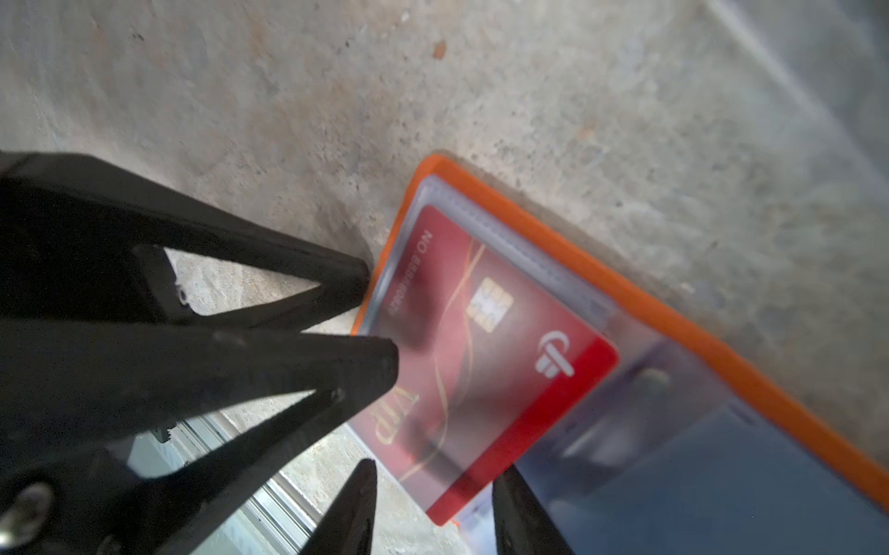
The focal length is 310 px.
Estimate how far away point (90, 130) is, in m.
0.18
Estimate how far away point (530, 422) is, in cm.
8.0
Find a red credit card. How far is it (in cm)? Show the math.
Position in the image: (501, 357)
Edges: (387, 289), (532, 444)
Apparent size = sqrt((532 - 387)^2 + (444 - 289)^2) = 212 px
True size: about 5.7 cm
Depth = focal length * true size / apparent size = 310 * 5.7 / 212 = 8.3 cm
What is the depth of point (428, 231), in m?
0.08
